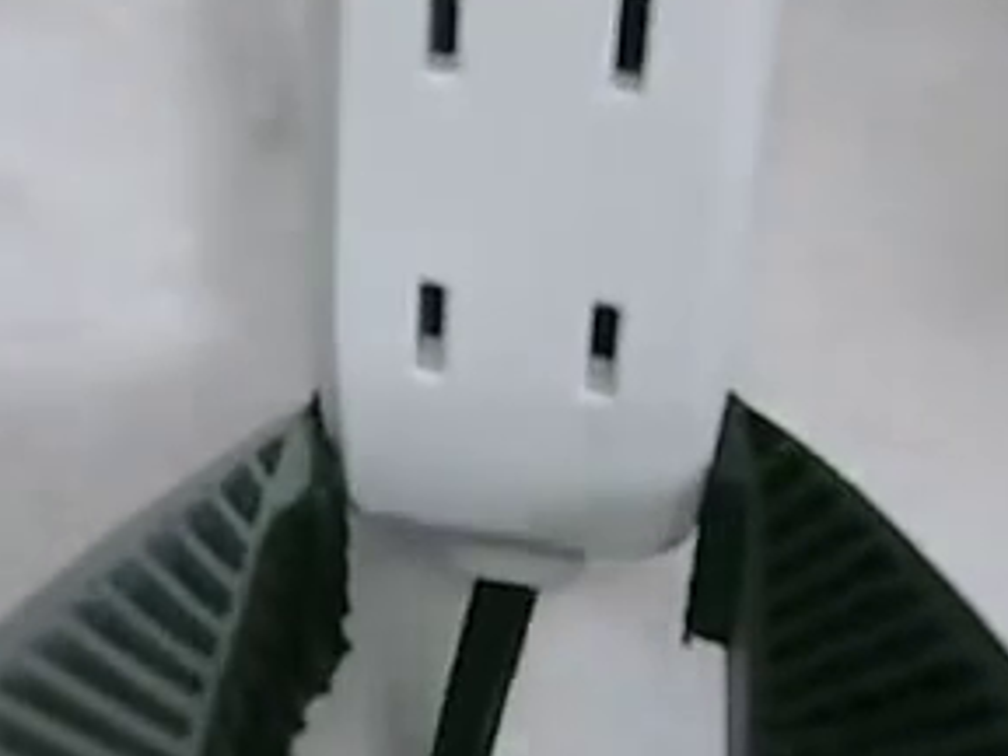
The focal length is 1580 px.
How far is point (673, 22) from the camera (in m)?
0.095
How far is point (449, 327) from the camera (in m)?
0.107
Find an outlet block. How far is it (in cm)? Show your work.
Position in the image: (554, 176)
Opposite edges: (329, 194), (747, 237)
Size in the image = √((747 − 329)² + (237 − 194)²) = 420 px
Physical size ≈ 2.7 cm
Distance from the camera = focal length × physical size ÷ size in the image = 1580 × 2.7 ÷ 420 = 10.2 cm
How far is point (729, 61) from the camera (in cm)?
9.6
